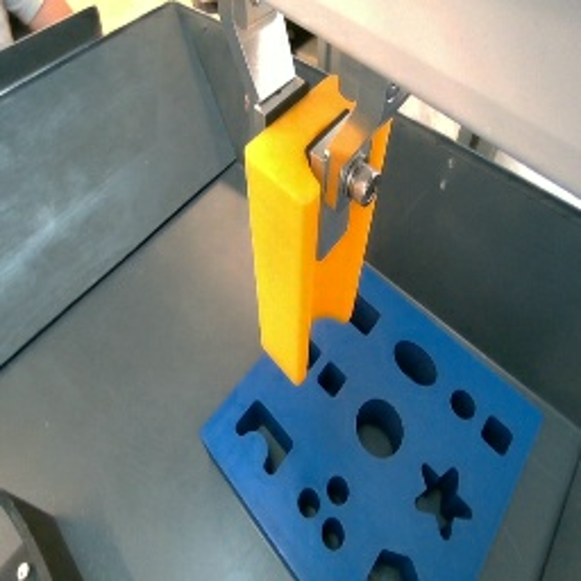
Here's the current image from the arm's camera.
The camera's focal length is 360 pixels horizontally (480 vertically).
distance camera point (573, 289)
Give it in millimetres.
About 325 mm.
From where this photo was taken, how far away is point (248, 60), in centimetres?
Estimated at 11.6 cm.
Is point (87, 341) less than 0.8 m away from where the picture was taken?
yes
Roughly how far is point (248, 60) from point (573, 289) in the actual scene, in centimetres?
35.3 cm or so.
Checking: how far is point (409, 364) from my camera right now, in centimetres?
It's 39.3 cm away.
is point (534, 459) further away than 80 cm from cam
no
